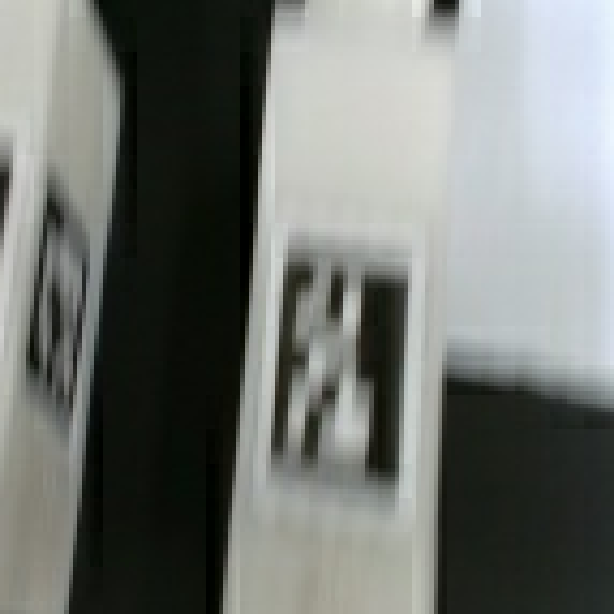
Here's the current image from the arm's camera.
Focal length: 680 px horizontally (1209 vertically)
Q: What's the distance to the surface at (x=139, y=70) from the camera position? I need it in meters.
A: 0.151 m
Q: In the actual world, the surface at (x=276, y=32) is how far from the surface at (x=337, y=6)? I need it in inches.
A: 0.5 in
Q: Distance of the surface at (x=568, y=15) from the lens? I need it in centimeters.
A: 14.7 cm
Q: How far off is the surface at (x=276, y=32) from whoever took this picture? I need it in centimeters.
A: 11.5 cm
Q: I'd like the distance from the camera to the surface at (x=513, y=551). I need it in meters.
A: 0.127 m
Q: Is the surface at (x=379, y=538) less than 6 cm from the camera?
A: no
